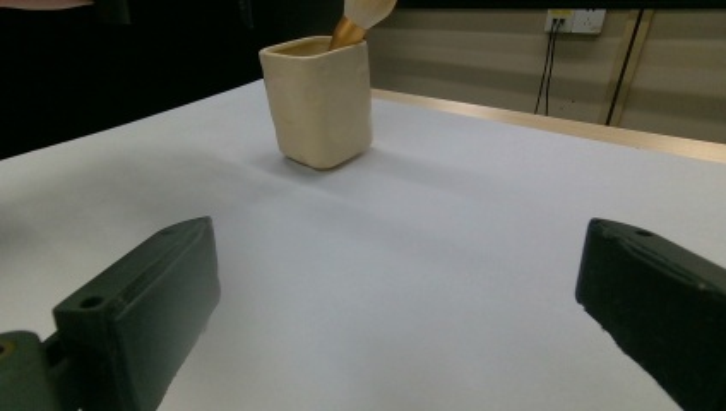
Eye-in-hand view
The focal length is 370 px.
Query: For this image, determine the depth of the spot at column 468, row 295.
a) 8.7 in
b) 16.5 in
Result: a
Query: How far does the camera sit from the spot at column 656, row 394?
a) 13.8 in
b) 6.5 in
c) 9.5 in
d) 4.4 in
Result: b
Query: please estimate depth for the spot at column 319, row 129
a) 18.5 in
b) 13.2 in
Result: b
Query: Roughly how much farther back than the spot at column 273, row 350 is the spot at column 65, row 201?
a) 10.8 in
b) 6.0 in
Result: b
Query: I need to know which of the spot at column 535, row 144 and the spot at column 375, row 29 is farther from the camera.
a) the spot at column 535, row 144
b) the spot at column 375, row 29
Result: b
